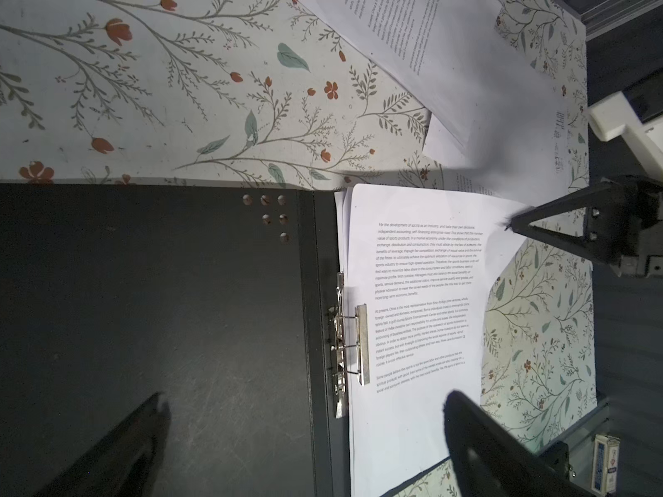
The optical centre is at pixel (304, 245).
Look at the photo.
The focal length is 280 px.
- What move, in centimeters along the camera axes (x right, y down, z forward), would bring the gripper's fingertips exactly to the metal spine clip?
= [3.3, 3.6, 17.0]
